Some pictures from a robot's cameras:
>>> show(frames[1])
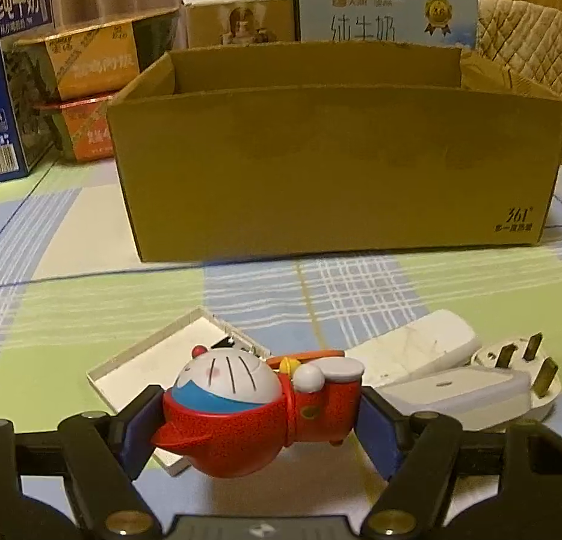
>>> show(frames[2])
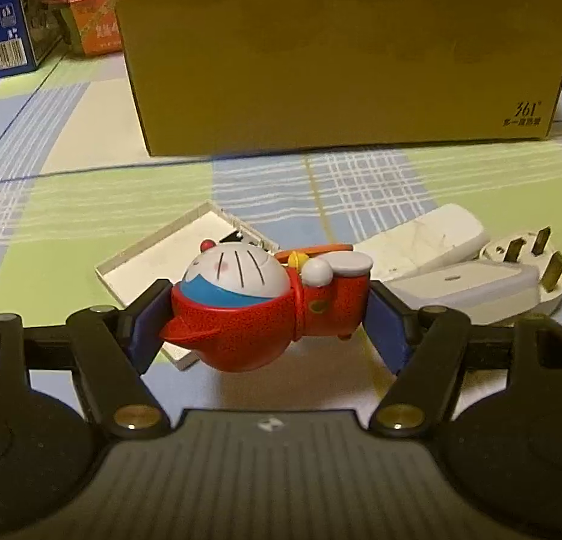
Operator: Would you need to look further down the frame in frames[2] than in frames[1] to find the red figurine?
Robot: no
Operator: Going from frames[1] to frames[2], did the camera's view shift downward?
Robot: yes
